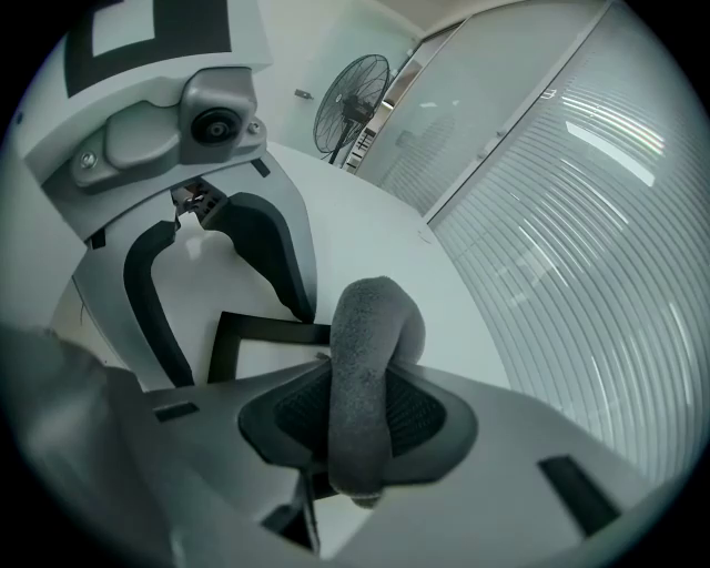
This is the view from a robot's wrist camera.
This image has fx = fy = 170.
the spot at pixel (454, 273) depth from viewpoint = 14 in
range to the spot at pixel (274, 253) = 4 in
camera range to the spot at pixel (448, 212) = 19 in
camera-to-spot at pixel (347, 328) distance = 4 in
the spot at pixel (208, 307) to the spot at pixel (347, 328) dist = 4 in
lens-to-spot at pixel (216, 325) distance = 4 in
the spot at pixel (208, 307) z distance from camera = 4 in
